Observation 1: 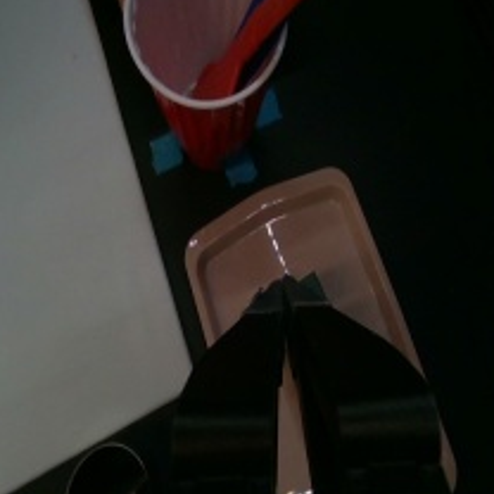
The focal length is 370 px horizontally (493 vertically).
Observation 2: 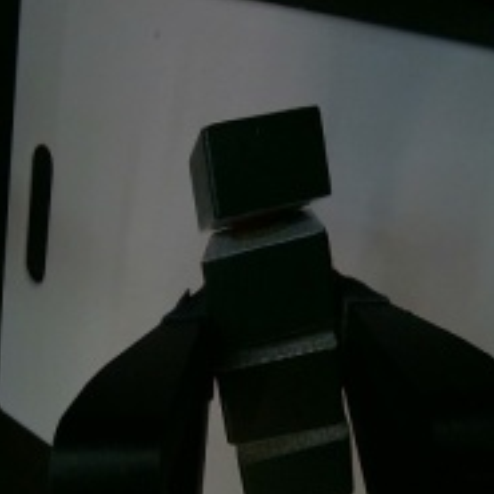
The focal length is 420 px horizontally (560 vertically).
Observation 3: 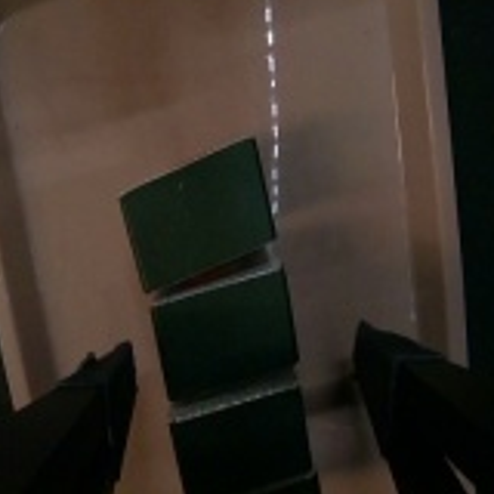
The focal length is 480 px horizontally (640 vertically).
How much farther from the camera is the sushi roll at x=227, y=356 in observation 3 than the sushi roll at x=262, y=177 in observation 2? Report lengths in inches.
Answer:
0.9 inches.
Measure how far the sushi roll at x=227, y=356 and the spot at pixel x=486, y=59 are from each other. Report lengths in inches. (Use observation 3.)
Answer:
Roughly 4.7 inches.
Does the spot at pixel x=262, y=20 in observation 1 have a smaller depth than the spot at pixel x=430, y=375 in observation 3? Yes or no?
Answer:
No.
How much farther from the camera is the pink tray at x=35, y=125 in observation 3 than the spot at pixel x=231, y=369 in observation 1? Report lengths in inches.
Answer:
3.0 inches.
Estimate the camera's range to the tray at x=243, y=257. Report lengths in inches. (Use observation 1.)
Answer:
Roughly 12.0 inches.
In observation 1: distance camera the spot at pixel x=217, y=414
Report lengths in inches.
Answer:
Roughly 2.8 inches.
